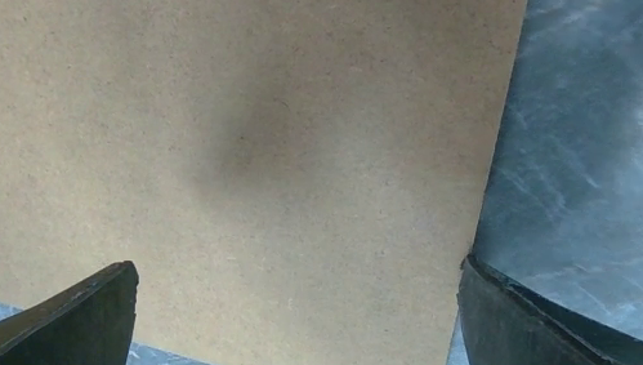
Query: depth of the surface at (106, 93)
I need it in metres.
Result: 0.162 m
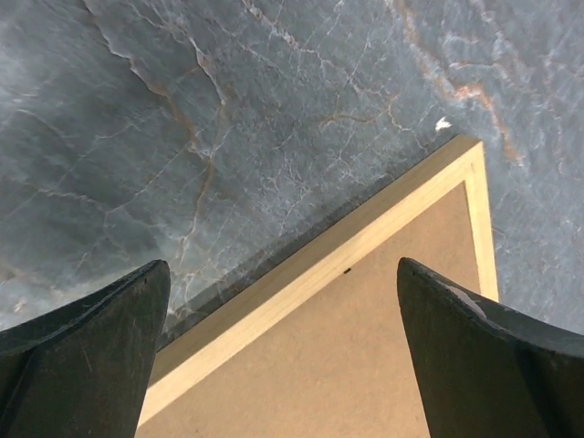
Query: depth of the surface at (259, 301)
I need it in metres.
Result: 0.177 m
